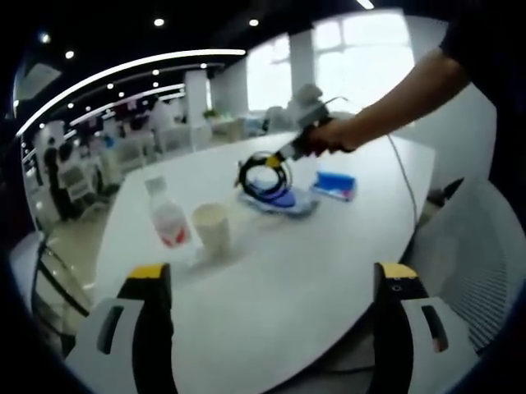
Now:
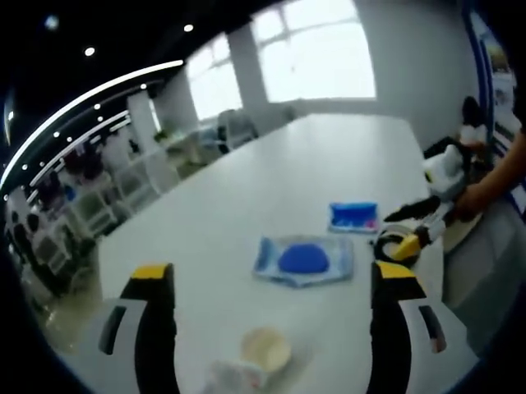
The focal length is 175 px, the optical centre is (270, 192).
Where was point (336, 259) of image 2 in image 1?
[302, 204]
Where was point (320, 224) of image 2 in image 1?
[306, 184]
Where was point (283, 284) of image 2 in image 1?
[253, 207]
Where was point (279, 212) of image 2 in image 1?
hidden
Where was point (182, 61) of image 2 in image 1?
[244, 52]
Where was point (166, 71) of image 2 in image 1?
[227, 57]
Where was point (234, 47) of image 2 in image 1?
[294, 49]
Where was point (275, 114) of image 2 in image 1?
hidden
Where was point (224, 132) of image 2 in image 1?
[268, 124]
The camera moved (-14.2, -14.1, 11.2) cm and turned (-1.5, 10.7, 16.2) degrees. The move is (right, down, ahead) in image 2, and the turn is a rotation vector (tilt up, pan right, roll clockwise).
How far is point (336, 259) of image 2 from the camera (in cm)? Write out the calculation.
In image 1: (302, 204)
Lens distortion: too large to triangulate
Depth by eye: about 33.9 cm
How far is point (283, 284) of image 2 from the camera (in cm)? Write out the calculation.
In image 1: (253, 207)
Lens distortion: too large to triangulate
Depth by eye: about 32.8 cm
